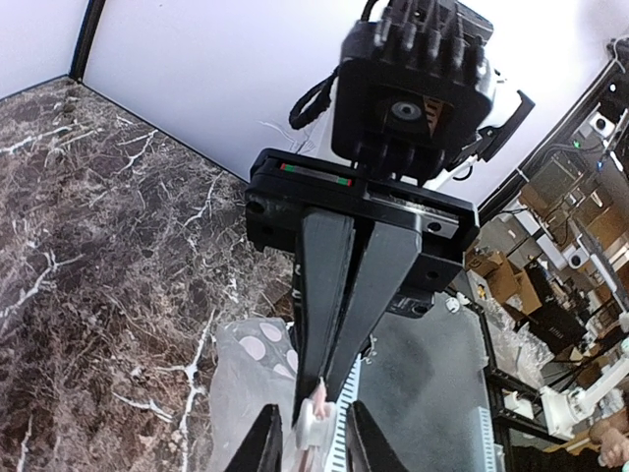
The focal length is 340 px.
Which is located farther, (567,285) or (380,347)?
(567,285)

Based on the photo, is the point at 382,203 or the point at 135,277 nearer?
the point at 382,203

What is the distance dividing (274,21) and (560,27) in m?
0.571

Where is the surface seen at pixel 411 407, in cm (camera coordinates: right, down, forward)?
(17.8, 28.8, 50.3)

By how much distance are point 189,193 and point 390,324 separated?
450 millimetres

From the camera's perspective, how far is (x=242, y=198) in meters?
0.645

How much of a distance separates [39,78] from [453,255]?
859mm

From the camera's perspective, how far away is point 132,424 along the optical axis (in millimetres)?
283

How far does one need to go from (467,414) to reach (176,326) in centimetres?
56.7

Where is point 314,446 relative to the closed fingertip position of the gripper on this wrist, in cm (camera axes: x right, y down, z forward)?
(0.0, -0.6, -2.5)

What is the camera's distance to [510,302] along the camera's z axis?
281.8 cm

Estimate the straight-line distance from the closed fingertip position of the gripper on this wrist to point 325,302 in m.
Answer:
0.038

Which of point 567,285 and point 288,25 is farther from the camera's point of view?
point 567,285

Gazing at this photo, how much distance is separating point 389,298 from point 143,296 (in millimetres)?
371

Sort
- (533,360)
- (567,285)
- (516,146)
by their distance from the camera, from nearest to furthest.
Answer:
(516,146) → (533,360) → (567,285)

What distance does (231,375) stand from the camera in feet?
1.228

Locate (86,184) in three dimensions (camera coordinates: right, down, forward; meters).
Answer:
(-0.347, -0.084, 0.451)

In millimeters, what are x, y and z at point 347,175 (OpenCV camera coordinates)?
(17, -26, 139)

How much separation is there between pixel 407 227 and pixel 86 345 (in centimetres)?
36.2

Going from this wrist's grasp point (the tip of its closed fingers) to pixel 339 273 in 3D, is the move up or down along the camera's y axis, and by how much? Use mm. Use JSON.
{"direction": "up", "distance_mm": 41}

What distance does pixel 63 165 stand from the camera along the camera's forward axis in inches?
17.42

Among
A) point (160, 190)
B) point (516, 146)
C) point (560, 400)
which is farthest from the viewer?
point (560, 400)

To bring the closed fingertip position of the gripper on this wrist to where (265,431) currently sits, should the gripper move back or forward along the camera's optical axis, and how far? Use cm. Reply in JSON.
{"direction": "back", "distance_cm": 1.9}

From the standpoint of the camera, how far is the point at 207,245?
517 mm

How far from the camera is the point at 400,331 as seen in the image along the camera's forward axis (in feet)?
2.059

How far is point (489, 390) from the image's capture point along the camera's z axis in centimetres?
65.2

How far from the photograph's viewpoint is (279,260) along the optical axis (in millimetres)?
587
